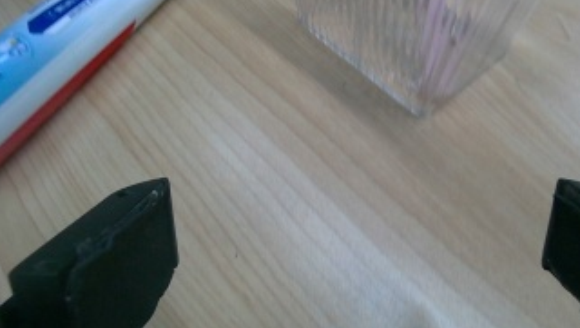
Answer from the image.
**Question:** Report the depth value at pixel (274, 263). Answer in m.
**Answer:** 0.161

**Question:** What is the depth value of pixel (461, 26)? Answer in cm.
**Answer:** 16.1

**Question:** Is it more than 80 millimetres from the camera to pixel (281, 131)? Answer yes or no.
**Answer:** yes

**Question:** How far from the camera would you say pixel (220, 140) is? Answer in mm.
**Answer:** 193

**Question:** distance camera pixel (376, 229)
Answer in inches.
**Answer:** 6.5

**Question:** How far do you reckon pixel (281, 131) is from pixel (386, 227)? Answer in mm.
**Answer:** 69

